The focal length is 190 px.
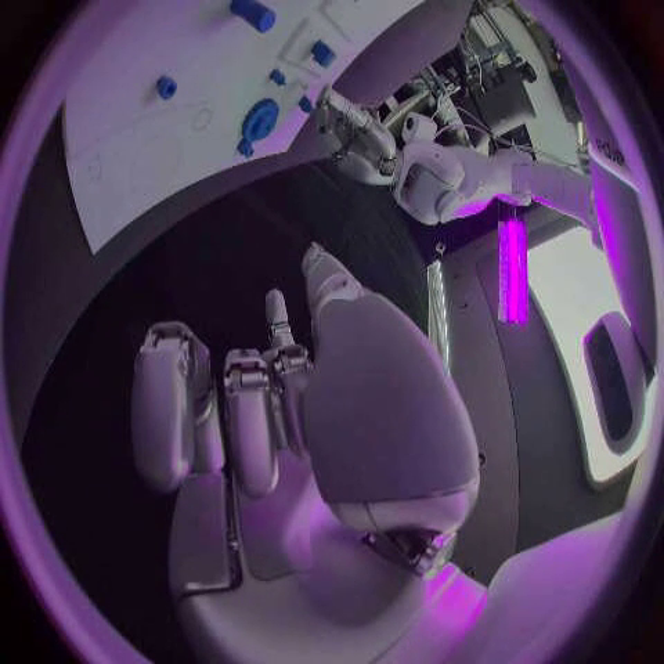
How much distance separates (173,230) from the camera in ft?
0.762

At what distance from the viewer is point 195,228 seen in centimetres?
26.9

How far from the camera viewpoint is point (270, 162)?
1.250 feet

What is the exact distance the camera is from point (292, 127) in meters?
0.281

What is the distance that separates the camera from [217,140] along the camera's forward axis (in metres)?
0.168
